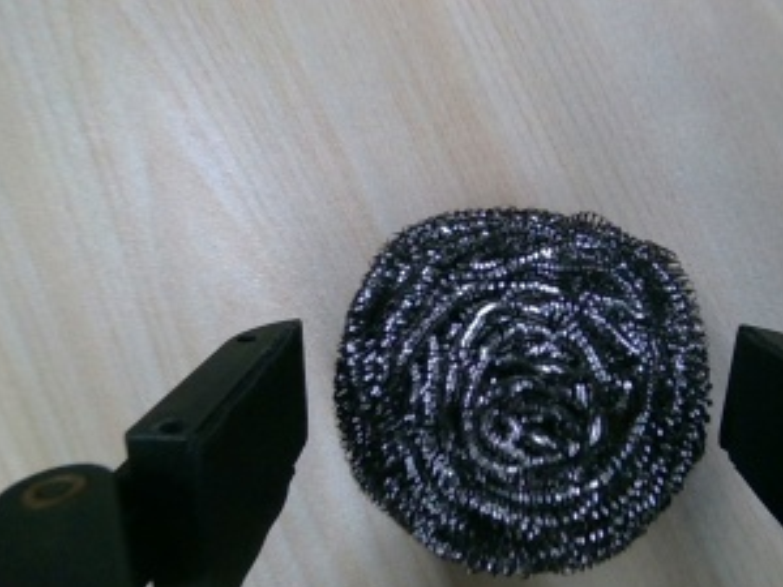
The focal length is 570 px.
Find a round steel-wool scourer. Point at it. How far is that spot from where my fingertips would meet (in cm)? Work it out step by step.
Where the fingertips would meet: at (503, 343), depth ≈ 11.2 cm
Round steel-wool scourer: at (523, 366), depth ≈ 8.2 cm
Ahead = object depth - fingertip depth = 8.2 - 11.2 = -3.0 cm
Right of the fingertips ≈ 0.1 cm
Down from the fingertips ≈ 0.2 cm
Total distance = sqrt(ahead^2 + right^2 + down^2) = sqrt((-3.0)^2 + 0.1^2 + 0.2^2) = 3.0 cm
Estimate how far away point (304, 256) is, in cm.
12.2
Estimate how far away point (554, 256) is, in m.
0.082
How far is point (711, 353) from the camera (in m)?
0.117
